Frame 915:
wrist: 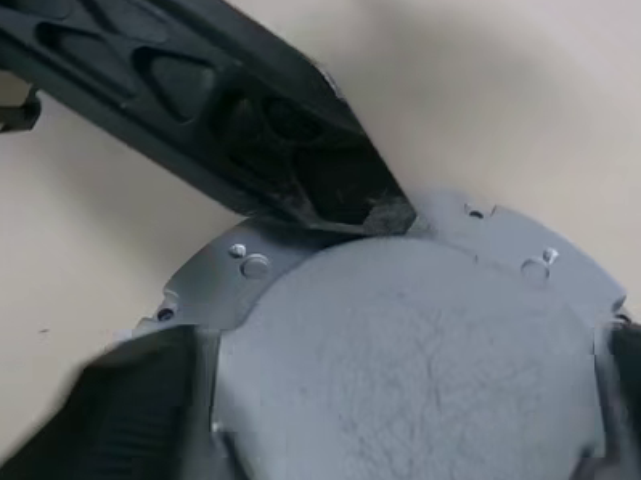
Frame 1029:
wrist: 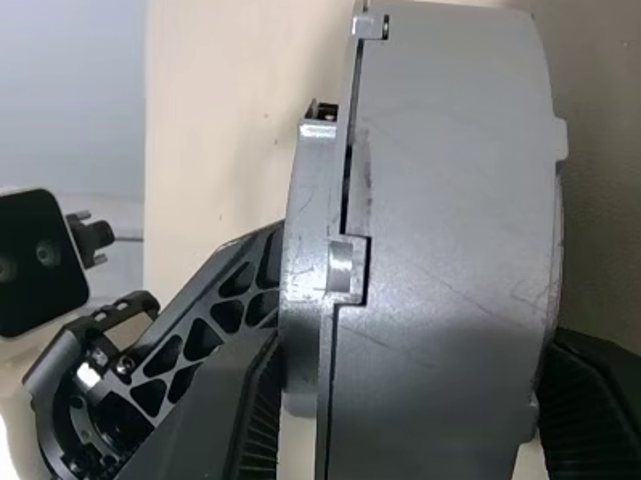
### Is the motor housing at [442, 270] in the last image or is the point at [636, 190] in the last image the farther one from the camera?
The point at [636, 190] in the last image

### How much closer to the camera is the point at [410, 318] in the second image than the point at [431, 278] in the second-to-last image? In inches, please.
0.8 in

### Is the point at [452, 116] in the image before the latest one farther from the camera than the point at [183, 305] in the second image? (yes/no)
Yes

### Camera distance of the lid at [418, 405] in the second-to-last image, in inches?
Approximately 3.5 in

